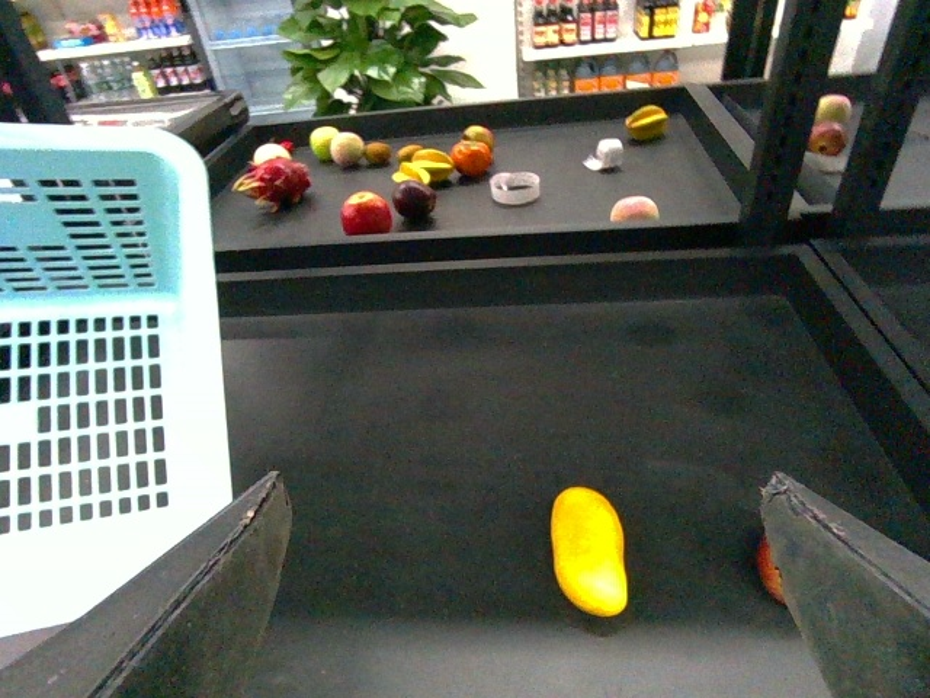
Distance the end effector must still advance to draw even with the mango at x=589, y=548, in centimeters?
Around 27.0cm forward.
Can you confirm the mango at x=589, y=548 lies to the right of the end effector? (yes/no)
Yes
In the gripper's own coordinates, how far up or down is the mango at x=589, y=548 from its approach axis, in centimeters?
Shift 32.2cm down.
